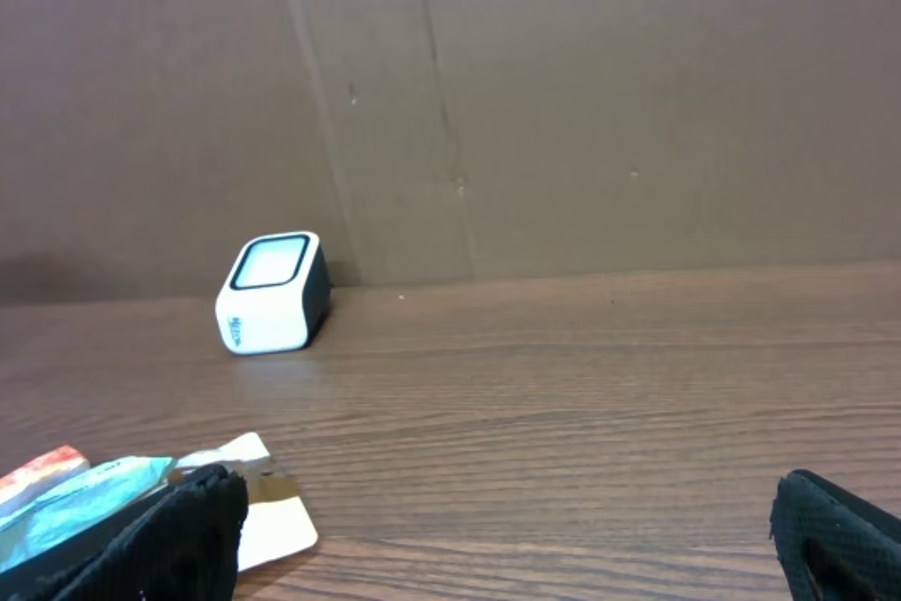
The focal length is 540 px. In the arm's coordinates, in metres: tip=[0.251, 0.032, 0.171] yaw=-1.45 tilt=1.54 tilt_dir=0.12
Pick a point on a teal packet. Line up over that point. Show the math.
Teal packet: pixel (77, 503)
Going straight down, the gripper lands: below the image
Gap right in the image ≈ -0.272 m
Gap up in the image ≈ 0.151 m
Image right, in the arm's axes = (cos(yaw), sin(yaw)) = (cos(-1.45), sin(-1.45)) = (0.121, -0.993)
Image up, in the arm's axes = (-sin(yaw), cos(yaw)) = (0.993, 0.121)
Move = gap right * image right + gap up * image up = -0.272 * (0.121, -0.993) + 0.151 * (0.993, 0.121) = (0.117, 0.288) m
Target = tip + move = (0.251, 0.032) + (0.117, 0.288) = (0.368, 0.320) m
Distance to move = sqrt(0.117^2 + 0.288^2) = 0.311 m
Lined up to begin with (within 0.02 m)? 0.311 >= 0.02, so no
